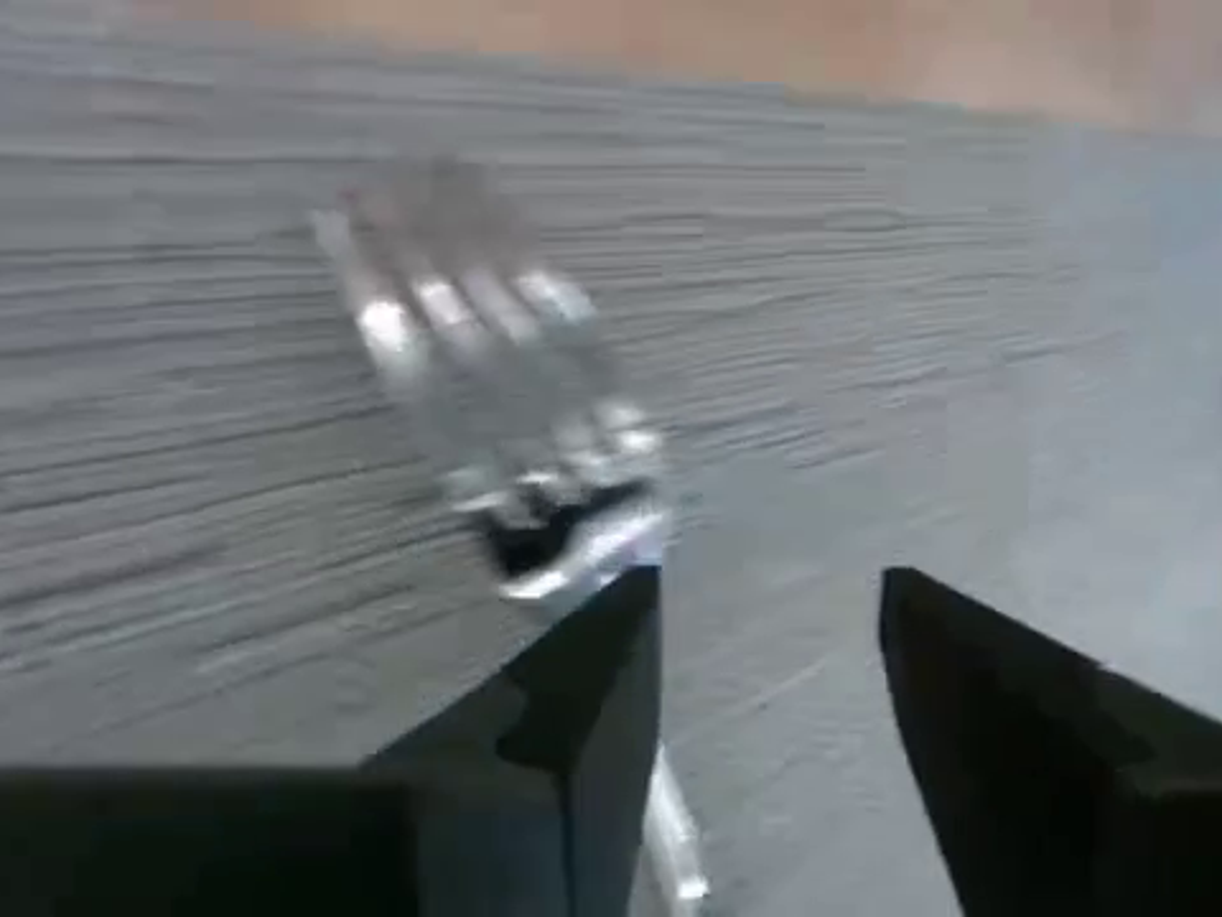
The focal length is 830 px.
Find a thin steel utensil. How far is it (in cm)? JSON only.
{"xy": [535, 434], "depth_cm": 13.7}
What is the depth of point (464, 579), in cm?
13.3
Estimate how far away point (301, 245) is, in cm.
11.1
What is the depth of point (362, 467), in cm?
12.0
